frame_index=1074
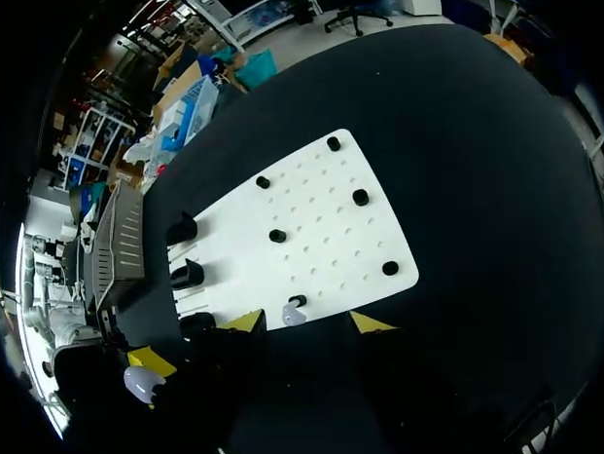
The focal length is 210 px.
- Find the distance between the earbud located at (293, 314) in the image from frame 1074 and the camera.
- 0.138 m
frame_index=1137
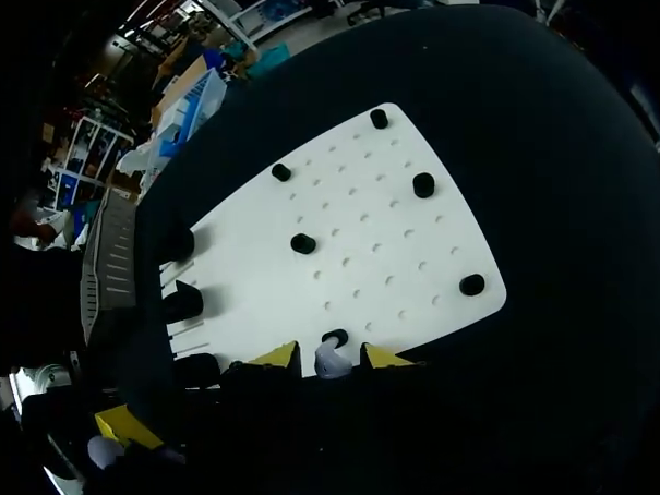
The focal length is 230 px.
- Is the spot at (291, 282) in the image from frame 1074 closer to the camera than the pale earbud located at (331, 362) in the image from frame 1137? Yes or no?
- no
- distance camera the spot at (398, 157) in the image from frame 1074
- 0.166 m
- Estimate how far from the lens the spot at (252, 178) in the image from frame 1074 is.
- 0.219 m
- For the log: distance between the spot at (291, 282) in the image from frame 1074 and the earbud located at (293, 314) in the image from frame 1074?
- 0.042 m
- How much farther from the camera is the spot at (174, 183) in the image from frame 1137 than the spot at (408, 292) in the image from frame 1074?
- 0.127 m
